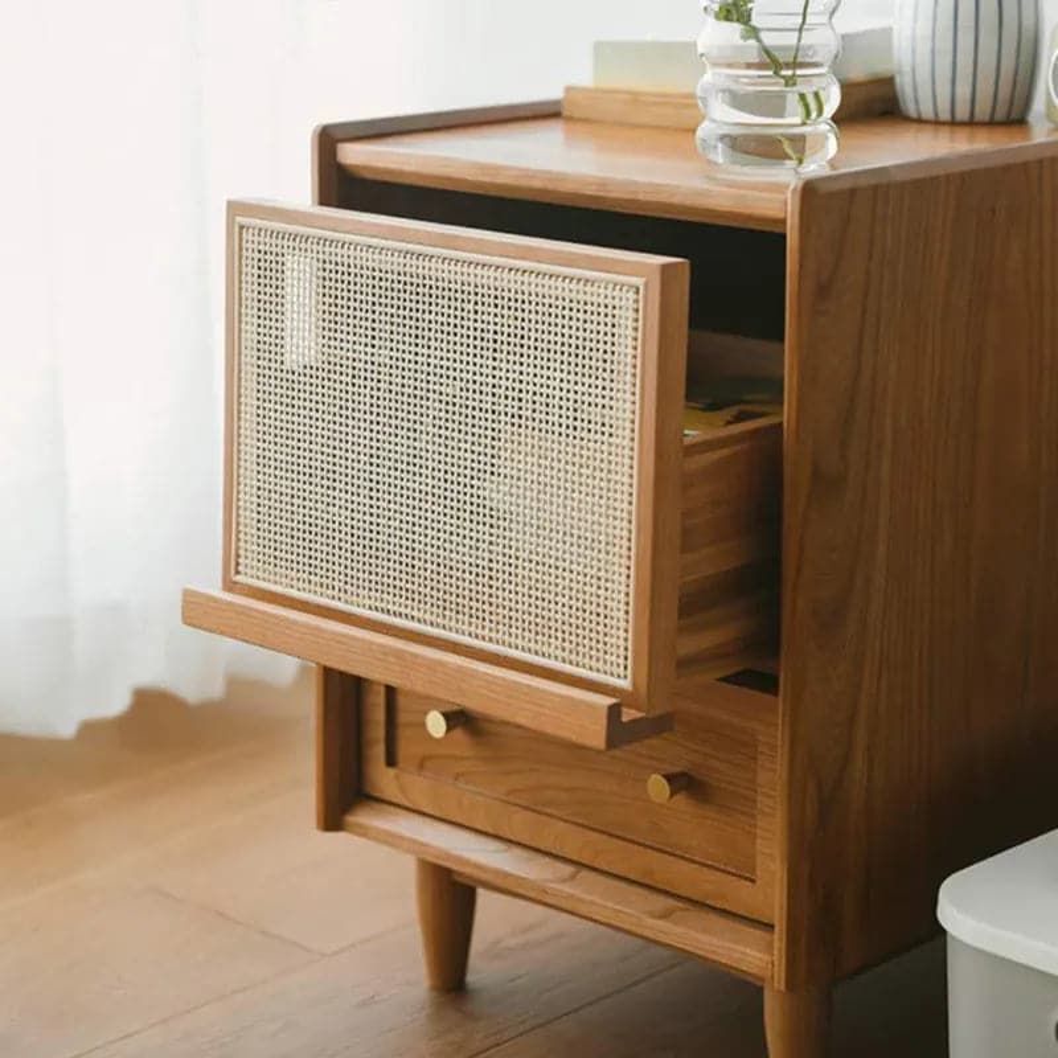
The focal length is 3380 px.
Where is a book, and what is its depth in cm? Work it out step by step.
Pixel: (688, 62)
Endpoints: (595, 68), (892, 52)
Size in pixels = sqrt((892 - 595)^2 + (68 - 52)^2) = 297 px
Actual size ≈ 19.5 cm
Distance = focal length * actual size / size in pixels = 3380 * 19.5 / 297 = 221.9 cm
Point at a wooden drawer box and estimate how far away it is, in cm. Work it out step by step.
Pixel: (489, 458)
Endpoints: (232, 299), (775, 628)
Size in pixels = sqrt((775 - 232)^2 + (628 - 299)^2) = 635 px
Actual size ≈ 36.5 cm
Distance = focal length * actual size / size in pixels = 3380 * 36.5 / 635 = 194.3 cm
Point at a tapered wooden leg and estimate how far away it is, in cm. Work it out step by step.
Pixel: (445, 925)
Endpoints: (435, 864), (451, 991)
Size in pixels = sqrt((451 - 435)^2 + (991 - 864)^2) = 128 px
Actual size ≈ 8.7 cm
Distance = focal length * actual size / size in pixels = 3380 * 8.7 / 128 = 229.7 cm
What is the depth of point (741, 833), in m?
2.046
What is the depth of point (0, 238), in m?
2.671
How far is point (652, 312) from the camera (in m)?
1.850
